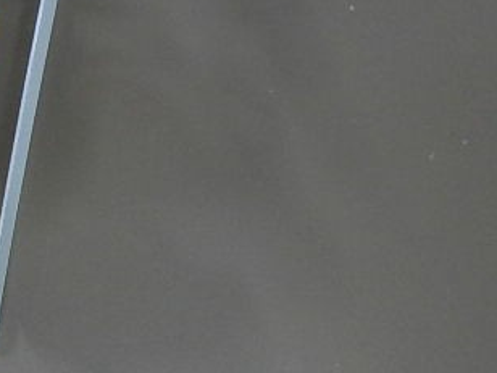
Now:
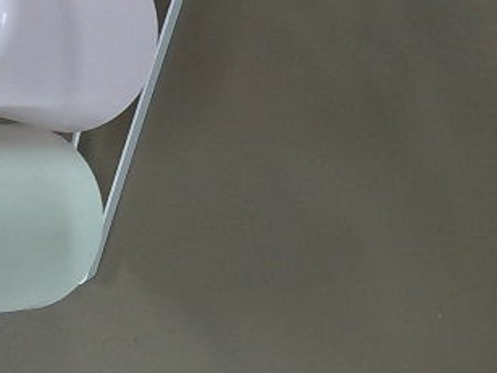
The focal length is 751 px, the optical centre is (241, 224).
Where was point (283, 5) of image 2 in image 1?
[144, 63]
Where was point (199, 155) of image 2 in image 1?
[80, 221]
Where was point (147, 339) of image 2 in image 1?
out of view
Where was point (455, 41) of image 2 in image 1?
[321, 85]
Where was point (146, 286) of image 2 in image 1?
[43, 356]
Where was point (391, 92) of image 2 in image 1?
[262, 143]
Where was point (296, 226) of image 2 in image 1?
[183, 286]
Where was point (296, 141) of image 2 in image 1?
[173, 200]
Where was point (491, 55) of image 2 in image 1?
[359, 97]
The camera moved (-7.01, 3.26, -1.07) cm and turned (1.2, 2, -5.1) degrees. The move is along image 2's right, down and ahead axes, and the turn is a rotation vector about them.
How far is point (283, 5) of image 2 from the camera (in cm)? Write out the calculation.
Same point in image 1: (144, 63)
Lens distortion: small
With the camera's turn undone = (144, 63) rotated by (-1.2, -2, 5.1) degrees = (132, 69)
Parallax in x = 132 − 283 = -151 px
Pixels from centre = 132 − 241 = -109 px
Depth = (focal length × move right − pixels from centre × move ahead) ÷ parallax = (751 × (-7.01) − (-109) × (-1.07)) ÷ (-151) = (-5264.51 − 116.63) ÷ (-151) = -5381.14 ÷ (-151) = 35.6 cm
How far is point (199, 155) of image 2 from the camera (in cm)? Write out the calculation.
Same point in image 1: (80, 221)
Lens distortion: small
With the camera's turn undone = (80, 221) rotated by (-1.2, -2, 5.1) degrees = (53, 221)
Parallax in x = 53 − 199 = -146 px
Pixels from centre = 53 − 241 = -188 px
Depth = (focal length × move right − pixels from centre × move ahead) ÷ parallax = (751 × (-7.01) − (-188) × (-1.07)) ÷ (-146) = (-5264.51 − 201.16) ÷ (-146) = -5465.67 ÷ (-146) = 37.4 cm
